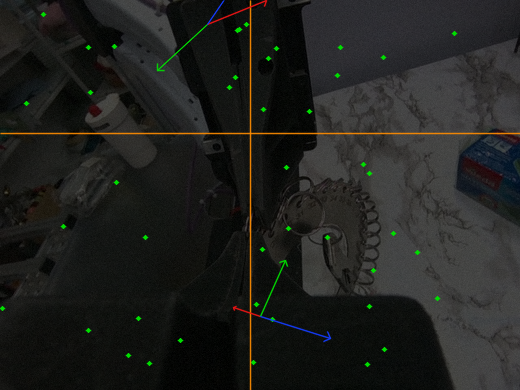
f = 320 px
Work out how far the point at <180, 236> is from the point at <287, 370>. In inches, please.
23.2
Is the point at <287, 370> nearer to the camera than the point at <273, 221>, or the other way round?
point at <287, 370>
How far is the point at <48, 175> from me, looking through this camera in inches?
93.8
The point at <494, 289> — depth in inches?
14.2
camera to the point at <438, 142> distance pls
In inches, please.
20.4
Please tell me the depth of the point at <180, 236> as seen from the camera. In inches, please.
23.5
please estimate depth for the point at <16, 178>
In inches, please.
84.2
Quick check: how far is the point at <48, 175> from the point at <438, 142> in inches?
104.9
